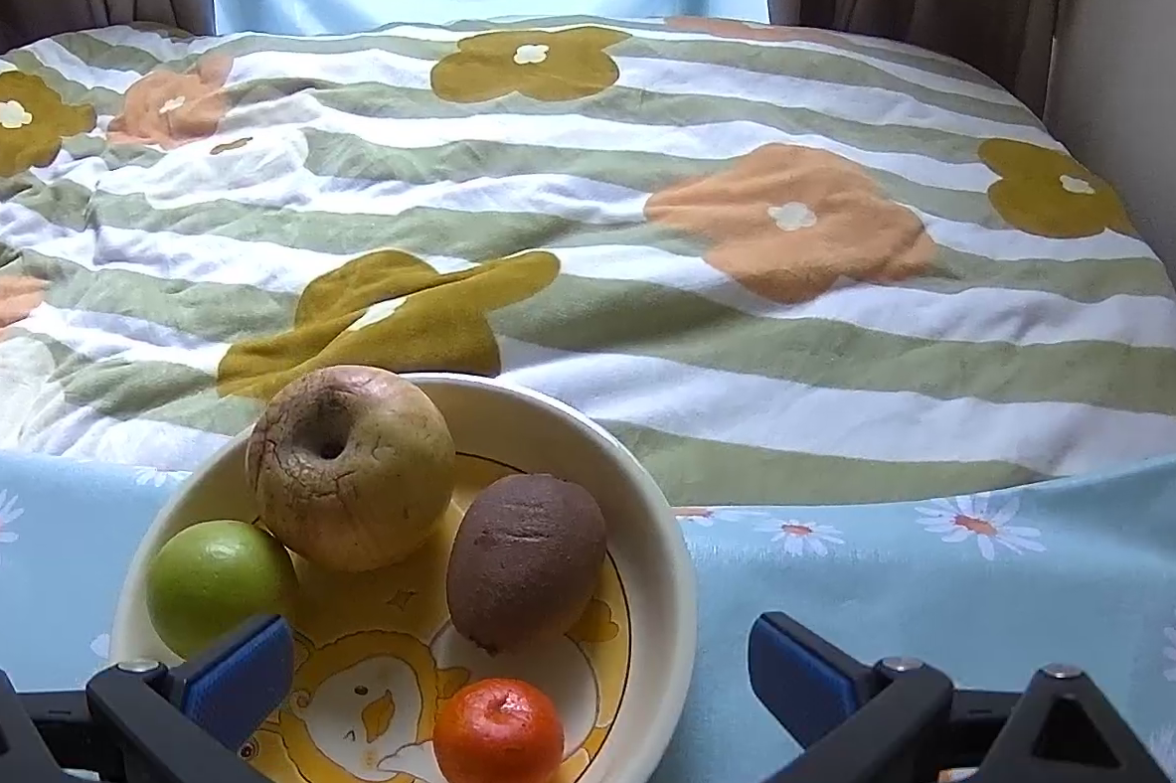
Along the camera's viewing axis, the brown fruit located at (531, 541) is 232 mm out.
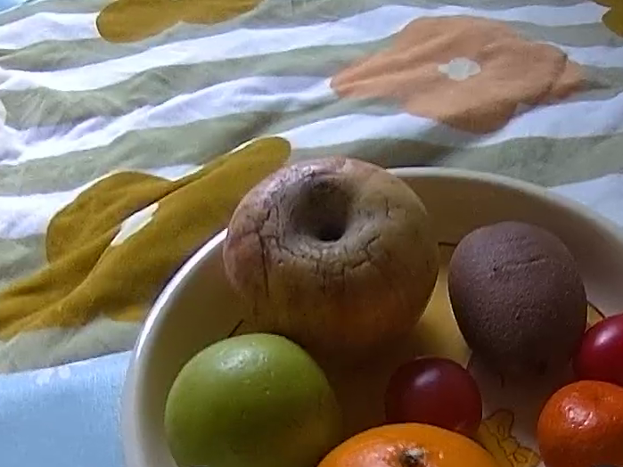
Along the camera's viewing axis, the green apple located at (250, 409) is 181 mm out.
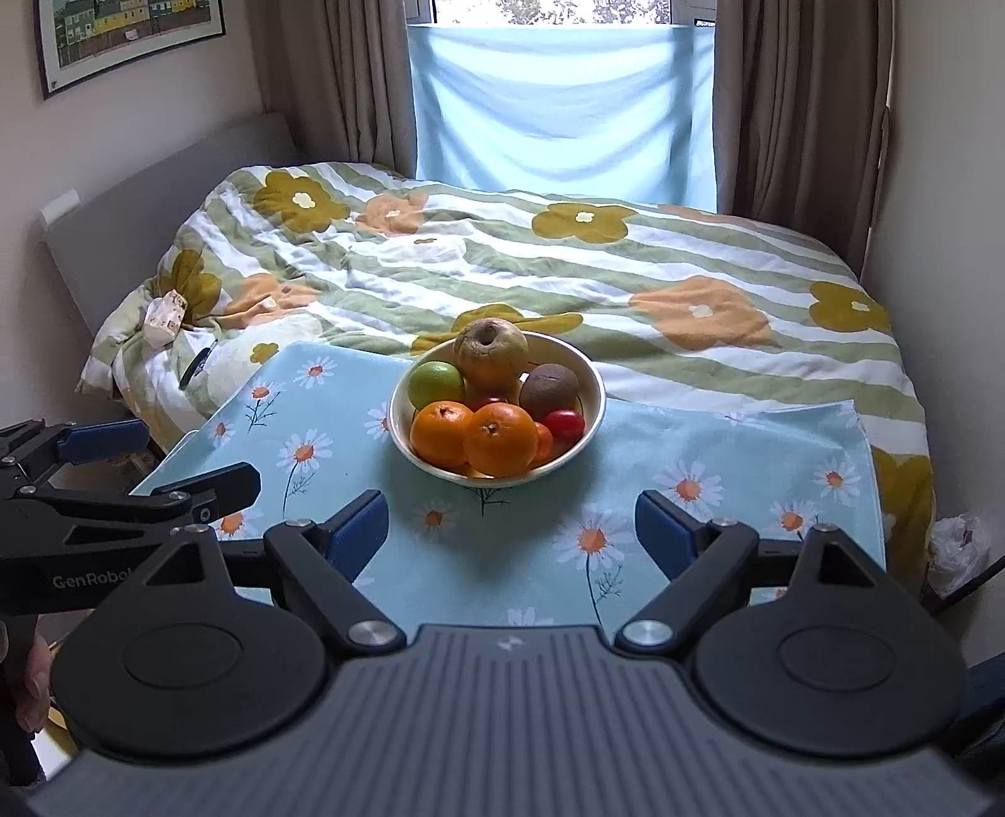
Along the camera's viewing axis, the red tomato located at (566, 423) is 397 mm out.
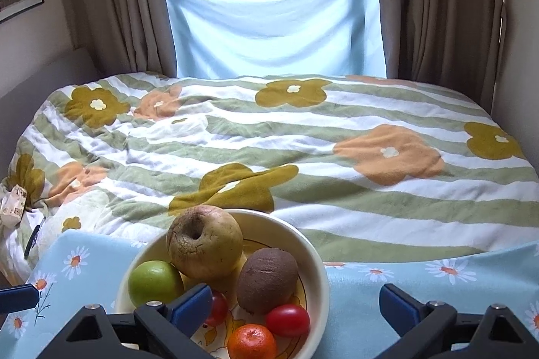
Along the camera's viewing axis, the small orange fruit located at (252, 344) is 196 mm out.
